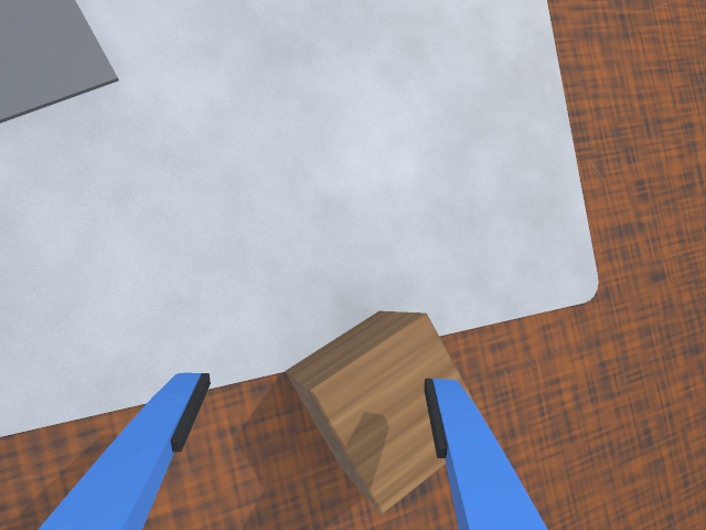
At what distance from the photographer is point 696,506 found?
29.1 cm

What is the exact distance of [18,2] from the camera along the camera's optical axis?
0.195m

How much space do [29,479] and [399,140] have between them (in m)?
0.217

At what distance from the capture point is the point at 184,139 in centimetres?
21.4

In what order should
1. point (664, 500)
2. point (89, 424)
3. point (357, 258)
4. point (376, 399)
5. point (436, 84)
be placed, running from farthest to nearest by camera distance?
1. point (664, 500)
2. point (436, 84)
3. point (357, 258)
4. point (89, 424)
5. point (376, 399)

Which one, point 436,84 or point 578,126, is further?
point 578,126

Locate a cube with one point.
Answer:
(377, 401)

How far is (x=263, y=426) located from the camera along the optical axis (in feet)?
0.714

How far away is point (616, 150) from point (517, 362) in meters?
0.143

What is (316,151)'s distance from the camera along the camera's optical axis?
0.761ft

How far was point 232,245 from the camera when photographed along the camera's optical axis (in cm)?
21.7

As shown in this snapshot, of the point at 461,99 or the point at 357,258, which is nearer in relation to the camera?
the point at 357,258

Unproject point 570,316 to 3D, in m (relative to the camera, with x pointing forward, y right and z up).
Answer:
(0.273, 0.122, -0.029)

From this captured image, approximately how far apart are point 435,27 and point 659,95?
0.158 metres

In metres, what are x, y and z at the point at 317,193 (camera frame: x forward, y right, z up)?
(0.231, -0.017, 0.034)

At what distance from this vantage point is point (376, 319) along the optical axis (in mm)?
220

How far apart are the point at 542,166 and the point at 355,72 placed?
11.6cm

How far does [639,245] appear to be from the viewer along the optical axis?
29.2 cm
